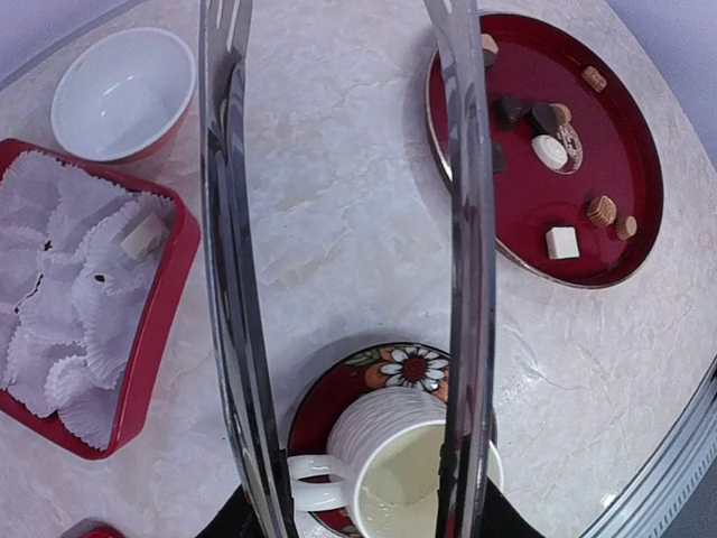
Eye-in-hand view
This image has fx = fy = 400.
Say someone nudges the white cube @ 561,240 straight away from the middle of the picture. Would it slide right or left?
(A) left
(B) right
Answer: B
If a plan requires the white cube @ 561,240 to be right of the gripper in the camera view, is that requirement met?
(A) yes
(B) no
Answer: A
